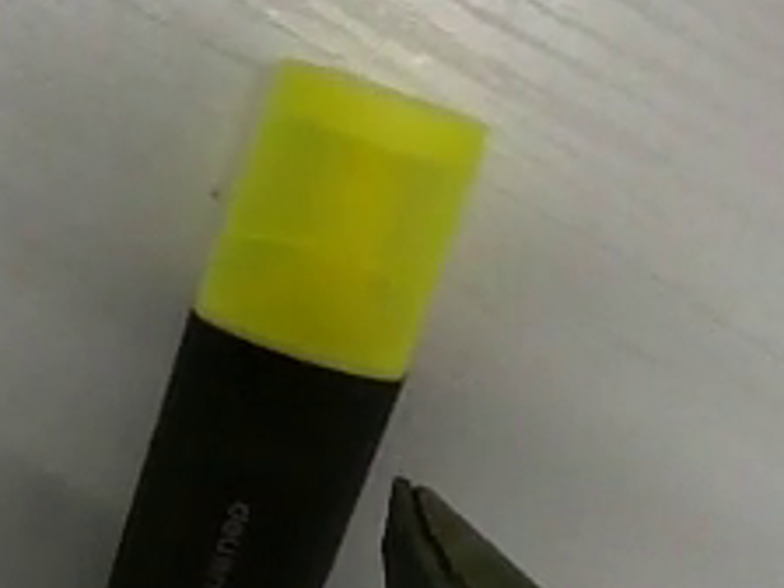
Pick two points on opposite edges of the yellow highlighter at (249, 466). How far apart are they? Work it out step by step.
Actual size ~ 2.6 cm
Edge pixels: (156, 434), (354, 503)
Apparent size = sqrt((354 - 156)**2 + (503 - 434)**2) = 210 px
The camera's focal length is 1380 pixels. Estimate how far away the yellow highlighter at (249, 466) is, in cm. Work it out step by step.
Depth = focal length * actual size / apparent size = 1380 * 2.6 / 210 = 17.1 cm
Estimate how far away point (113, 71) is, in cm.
16.8
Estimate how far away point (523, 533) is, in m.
0.186
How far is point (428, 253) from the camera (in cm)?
16.2
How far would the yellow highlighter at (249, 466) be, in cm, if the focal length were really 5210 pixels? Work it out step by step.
Depth = focal length * actual size / apparent size = 5210 * 2.6 / 210 = 64.5 cm
